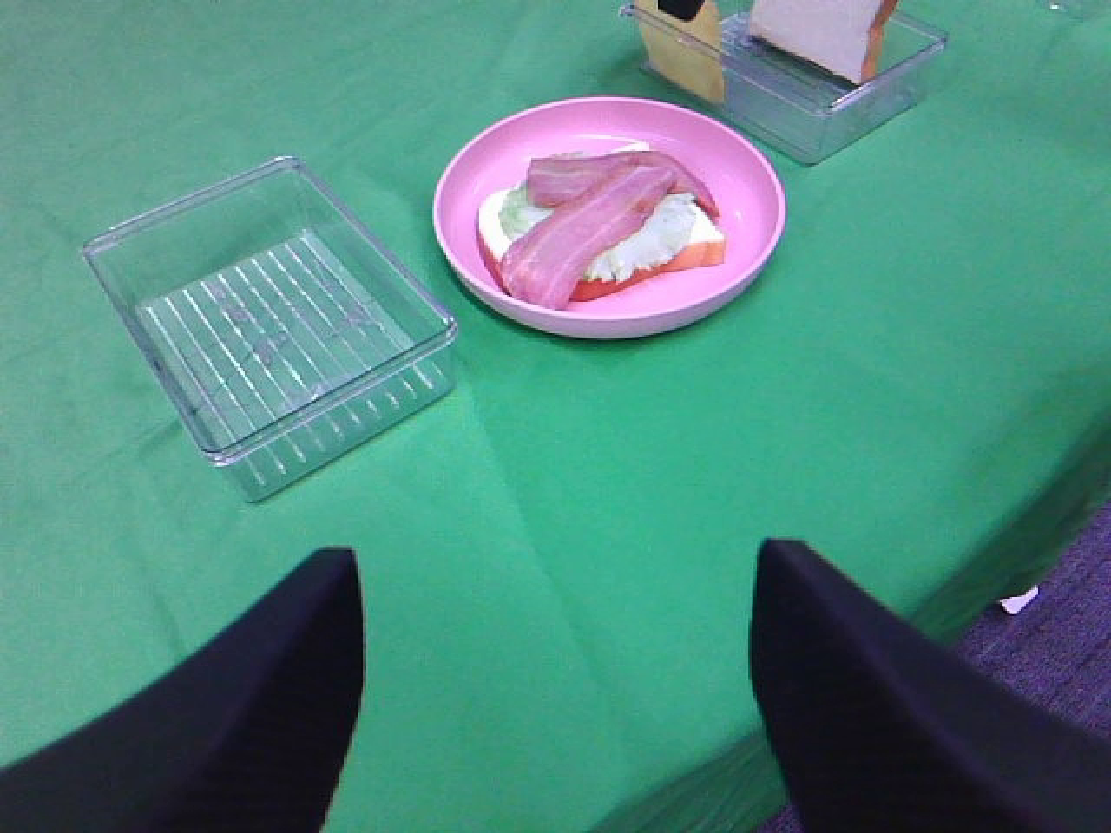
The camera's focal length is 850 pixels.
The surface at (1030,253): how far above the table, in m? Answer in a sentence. Relative to the table, the height of the surface at (1030,253) is 0.000 meters.
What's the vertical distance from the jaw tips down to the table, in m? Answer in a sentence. To bring its tips level with the table, the hand must descend 0.242 meters.
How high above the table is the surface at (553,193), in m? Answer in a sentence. Measured up from the table, the surface at (553,193) is at 0.031 meters.
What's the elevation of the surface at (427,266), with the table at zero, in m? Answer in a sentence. The surface at (427,266) is 0.000 meters above the table.
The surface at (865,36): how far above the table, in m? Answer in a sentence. Measured up from the table, the surface at (865,36) is at 0.039 meters.
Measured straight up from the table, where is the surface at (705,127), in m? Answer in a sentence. Measured up from the table, the surface at (705,127) is at 0.029 meters.
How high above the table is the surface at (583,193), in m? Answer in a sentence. Measured up from the table, the surface at (583,193) is at 0.032 meters.
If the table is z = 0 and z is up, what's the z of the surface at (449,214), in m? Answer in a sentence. The surface at (449,214) is 0.023 meters above the table.
